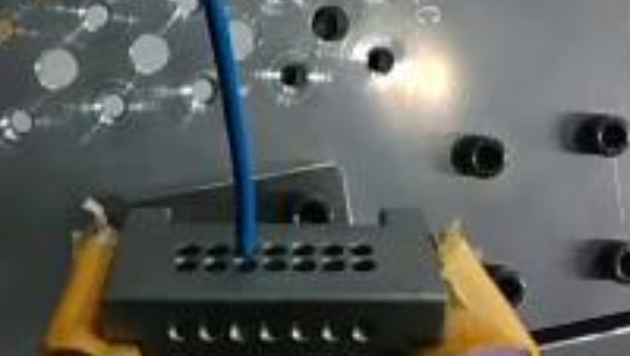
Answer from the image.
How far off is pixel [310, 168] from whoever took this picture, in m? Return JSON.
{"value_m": 0.210}
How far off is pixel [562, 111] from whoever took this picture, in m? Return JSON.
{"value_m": 0.222}
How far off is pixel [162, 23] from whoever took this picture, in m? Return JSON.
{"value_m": 0.201}
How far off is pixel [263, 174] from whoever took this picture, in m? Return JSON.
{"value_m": 0.209}
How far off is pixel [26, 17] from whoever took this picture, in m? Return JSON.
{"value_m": 0.195}
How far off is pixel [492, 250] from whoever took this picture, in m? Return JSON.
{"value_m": 0.222}
